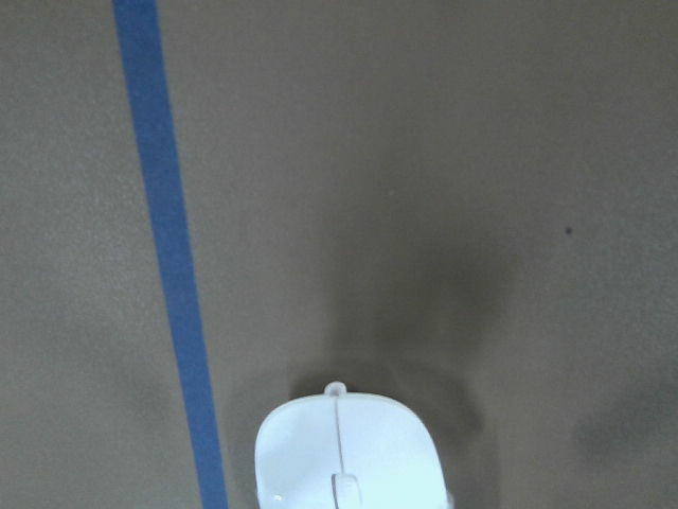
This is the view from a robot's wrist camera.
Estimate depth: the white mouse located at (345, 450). approximately 0.141 m
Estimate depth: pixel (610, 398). approximately 0.147 m
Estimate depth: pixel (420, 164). approximately 0.120 m
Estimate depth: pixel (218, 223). approximately 0.133 m
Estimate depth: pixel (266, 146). approximately 0.122 m
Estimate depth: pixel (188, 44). approximately 0.112 m
